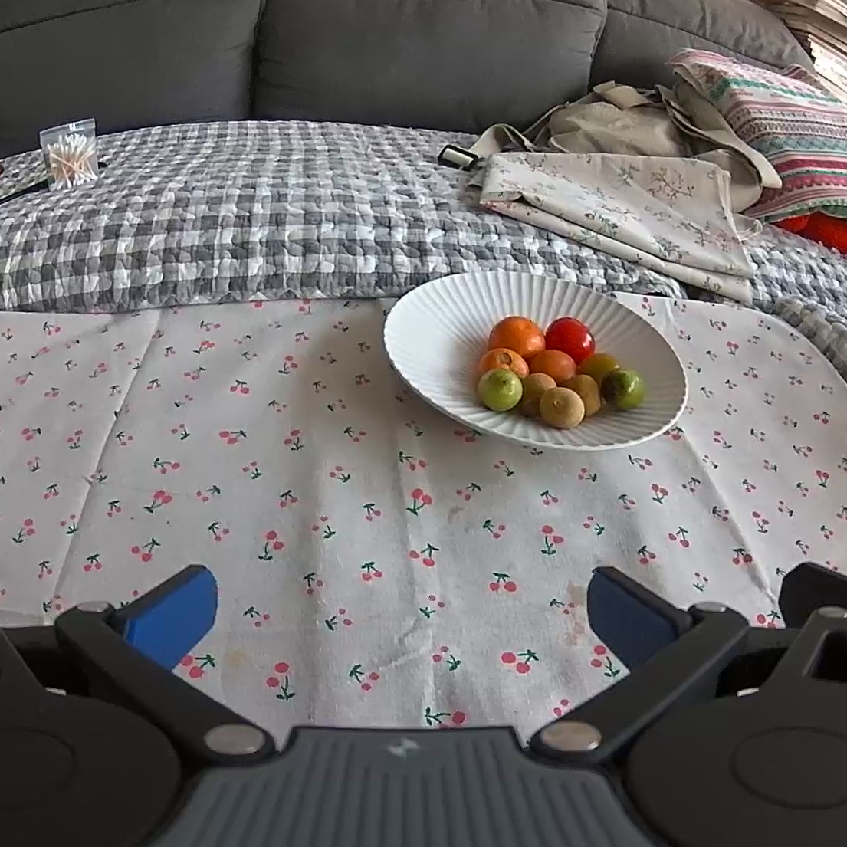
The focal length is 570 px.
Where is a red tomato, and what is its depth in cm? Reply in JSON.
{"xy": [569, 335], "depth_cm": 40.2}
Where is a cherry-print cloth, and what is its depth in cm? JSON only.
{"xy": [402, 563], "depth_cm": 29.6}
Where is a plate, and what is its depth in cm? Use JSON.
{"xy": [437, 328], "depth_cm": 42.4}
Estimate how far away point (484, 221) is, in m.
0.523
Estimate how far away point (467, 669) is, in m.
0.252
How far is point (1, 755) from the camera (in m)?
0.047
